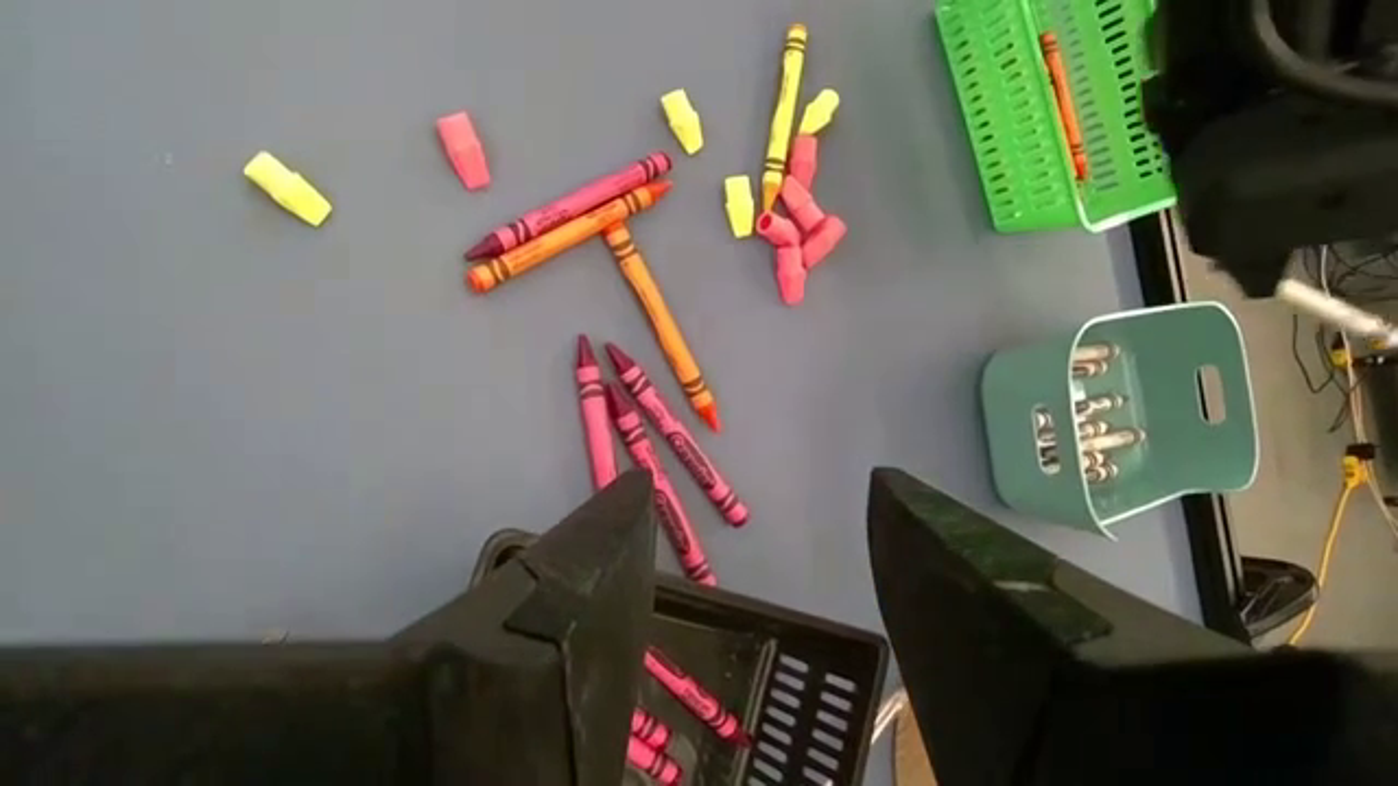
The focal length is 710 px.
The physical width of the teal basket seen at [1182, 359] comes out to 0.11 m.
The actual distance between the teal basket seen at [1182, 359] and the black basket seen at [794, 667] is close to 0.30 m.
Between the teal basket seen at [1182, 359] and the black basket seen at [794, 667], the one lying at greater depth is the teal basket.
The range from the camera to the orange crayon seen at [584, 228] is 0.27 m.
